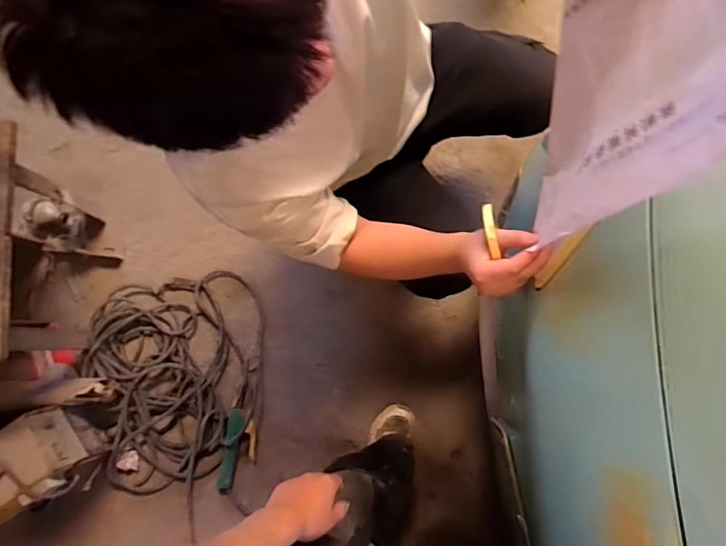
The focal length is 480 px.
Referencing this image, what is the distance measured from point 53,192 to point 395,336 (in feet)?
3.19

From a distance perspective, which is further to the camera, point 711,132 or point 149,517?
point 149,517

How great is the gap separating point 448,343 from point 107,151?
3.815ft

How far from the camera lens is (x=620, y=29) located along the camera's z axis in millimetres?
470

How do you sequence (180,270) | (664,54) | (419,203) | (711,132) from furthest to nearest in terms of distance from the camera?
(180,270) → (419,203) → (664,54) → (711,132)

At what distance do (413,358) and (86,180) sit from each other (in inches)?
42.87

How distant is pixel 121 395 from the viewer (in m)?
1.39

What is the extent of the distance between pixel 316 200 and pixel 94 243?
3.324ft

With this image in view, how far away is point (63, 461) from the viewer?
1.25 meters

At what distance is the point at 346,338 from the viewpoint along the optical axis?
1398mm

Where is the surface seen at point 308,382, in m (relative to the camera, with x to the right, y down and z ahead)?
(-0.147, 0.317, 1.397)

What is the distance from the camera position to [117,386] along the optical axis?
4.543ft

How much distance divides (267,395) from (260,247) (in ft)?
1.39

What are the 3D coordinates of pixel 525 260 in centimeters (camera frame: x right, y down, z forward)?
(20.3, -1.5, 57.4)

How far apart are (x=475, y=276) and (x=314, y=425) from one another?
0.92 metres

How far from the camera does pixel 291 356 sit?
1408 mm

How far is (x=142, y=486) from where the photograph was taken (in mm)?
1416

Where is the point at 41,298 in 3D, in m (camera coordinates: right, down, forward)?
(-0.917, 0.078, 1.503)

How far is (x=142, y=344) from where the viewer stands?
4.900ft

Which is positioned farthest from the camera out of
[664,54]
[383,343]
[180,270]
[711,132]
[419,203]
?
[180,270]

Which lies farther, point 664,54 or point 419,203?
point 419,203

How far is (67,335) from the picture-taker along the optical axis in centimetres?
137.7

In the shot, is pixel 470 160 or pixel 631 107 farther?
pixel 470 160
